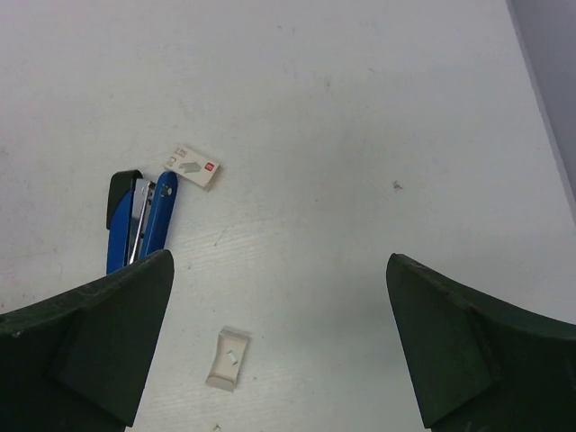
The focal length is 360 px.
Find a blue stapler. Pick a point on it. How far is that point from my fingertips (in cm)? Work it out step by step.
Where the fingertips would meet: at (279, 259), depth ≈ 14.9 cm
Blue stapler: at (140, 204), depth ≈ 36.4 cm
Forward = object depth - fingertip depth = 36.4 - 14.9 = 21.5 cm
Right of the fingertips ≈ -14.7 cm
Down from the fingertips ≈ -2.9 cm
Distance = √(forward² + right² + down²) = √(21.5² + (-14.7)² + (-2.9)²) = 26.2 cm
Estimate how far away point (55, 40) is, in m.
0.414
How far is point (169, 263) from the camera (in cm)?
14.6
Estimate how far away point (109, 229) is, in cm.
35.8
